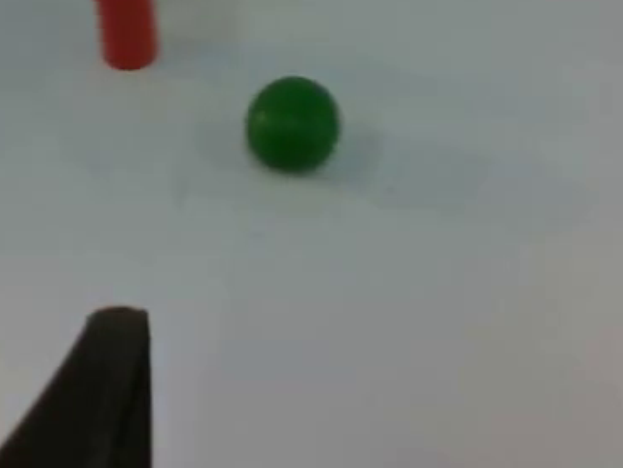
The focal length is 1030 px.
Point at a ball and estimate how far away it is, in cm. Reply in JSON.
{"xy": [294, 122], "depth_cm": 45.7}
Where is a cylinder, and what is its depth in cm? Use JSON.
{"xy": [125, 9], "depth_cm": 49.0}
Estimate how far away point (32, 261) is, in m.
0.452
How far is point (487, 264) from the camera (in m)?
0.443
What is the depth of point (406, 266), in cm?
44.4
